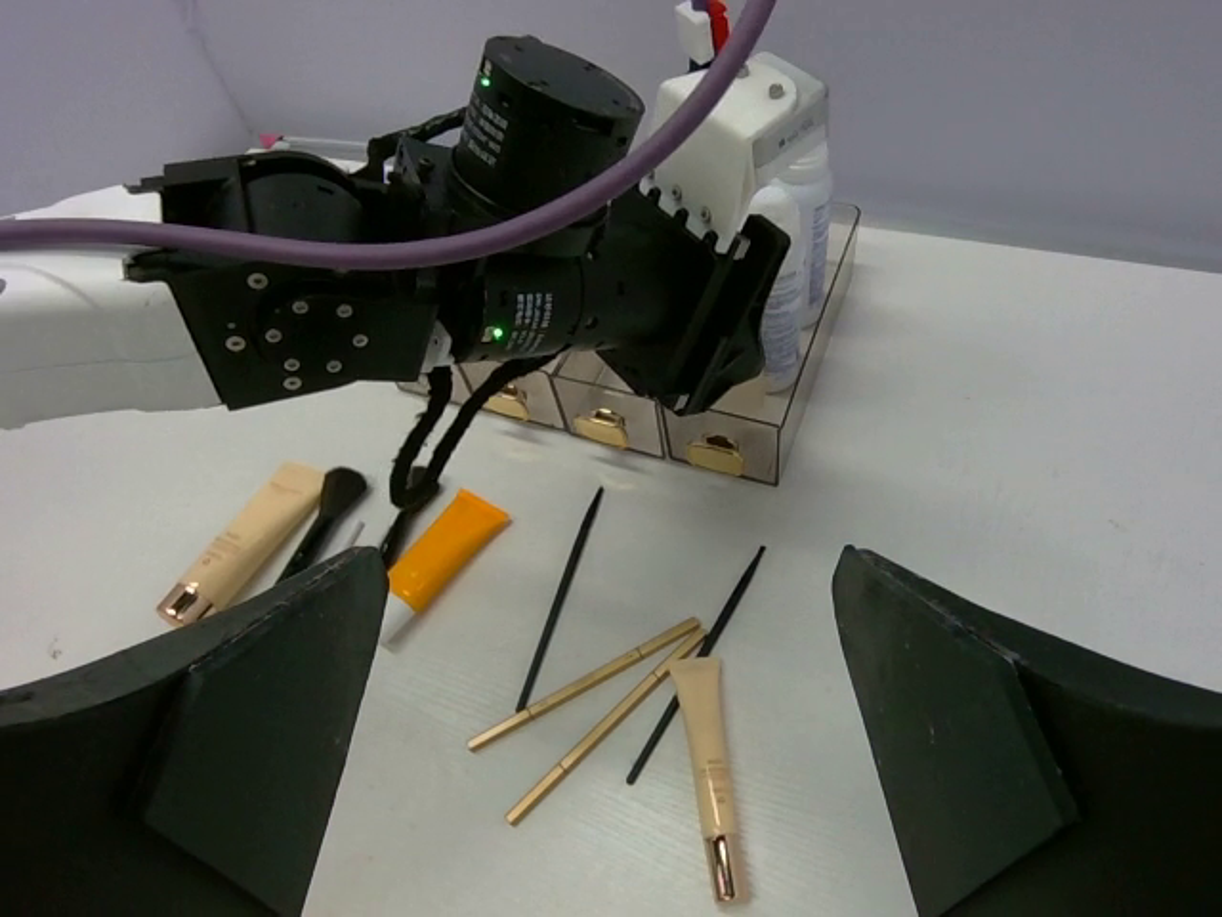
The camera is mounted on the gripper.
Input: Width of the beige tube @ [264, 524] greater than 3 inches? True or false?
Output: False.
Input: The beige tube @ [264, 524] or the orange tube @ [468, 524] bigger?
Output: The beige tube.
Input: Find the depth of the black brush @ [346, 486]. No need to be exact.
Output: 22 inches.
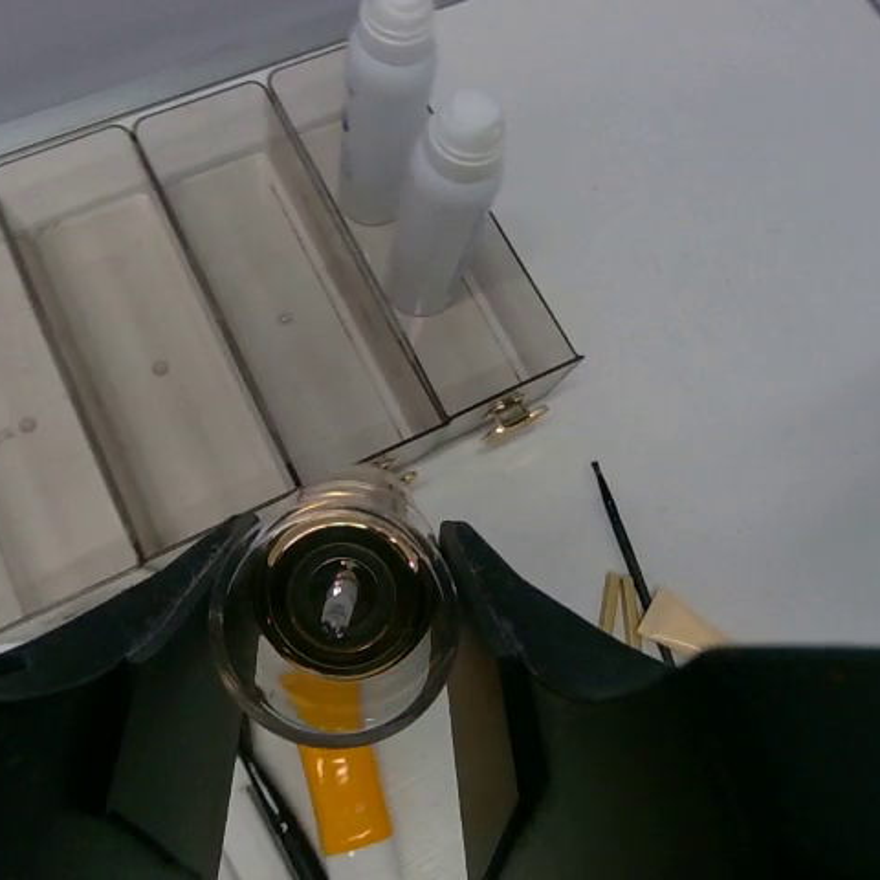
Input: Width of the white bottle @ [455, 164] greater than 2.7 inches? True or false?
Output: False.
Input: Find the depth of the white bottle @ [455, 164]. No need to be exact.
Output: 12 inches.
